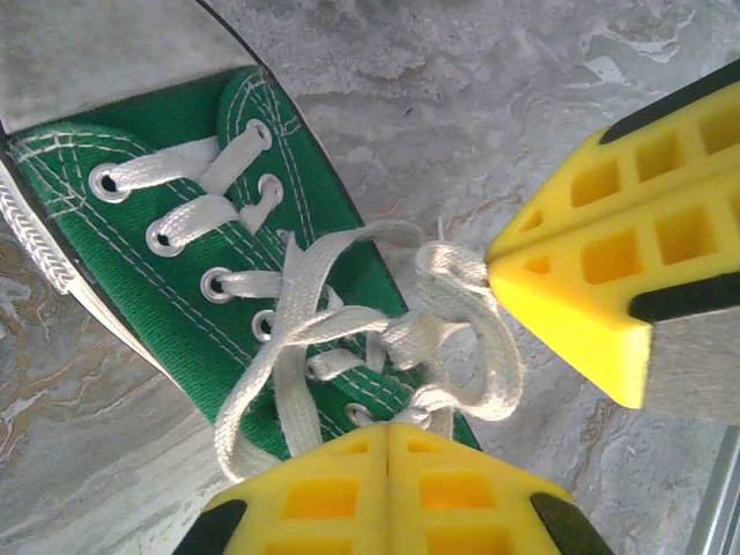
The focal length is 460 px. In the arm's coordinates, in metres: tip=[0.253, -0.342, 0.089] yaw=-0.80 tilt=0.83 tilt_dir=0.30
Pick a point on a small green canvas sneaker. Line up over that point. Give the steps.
Small green canvas sneaker: at (174, 193)
Spot straight below the gripper: (330, 439)
Offset right in the picture ≈ -0.045 m
Offset up in the picture ≈ 0.060 m
Picture right, in the arm's axes = (cos(yaw), sin(yaw)) = (cos(-0.80), sin(-0.80)) = (0.697, -0.717)
Picture up, in the arm's axes = (-sin(yaw), cos(yaw)) = (0.717, 0.697)
Move = offset right × picture right + offset up × picture up = -0.045 × (0.697, -0.717) + 0.060 × (0.717, 0.697) = (0.012, 0.074) m
Target = tip + move = (0.253, -0.342) + (0.012, 0.074) = (0.265, -0.268) m
Length of the move = √(0.012² + 0.074²) = 0.075 m
Lined up already (within 0.02 m)? 0.075 ≥ 0.02, so no
